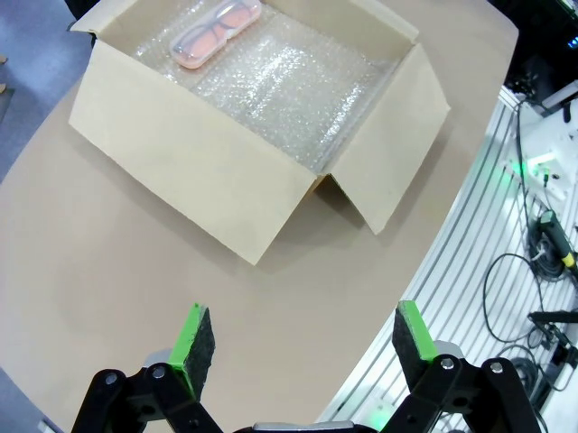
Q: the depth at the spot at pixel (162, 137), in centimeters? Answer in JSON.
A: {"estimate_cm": 35.1}
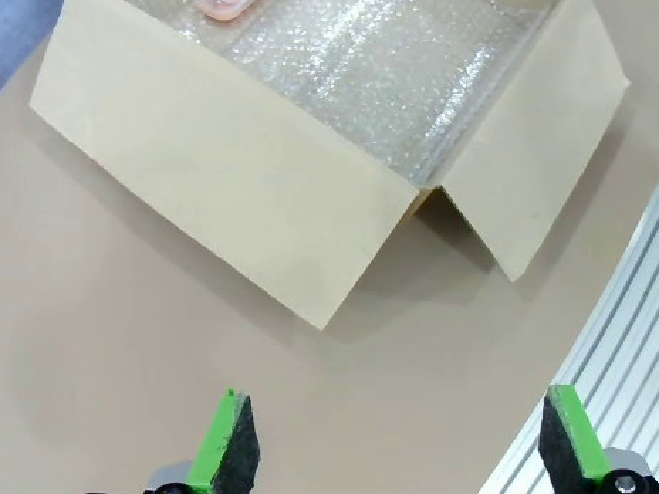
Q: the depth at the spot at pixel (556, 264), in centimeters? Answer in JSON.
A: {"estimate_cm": 42.3}
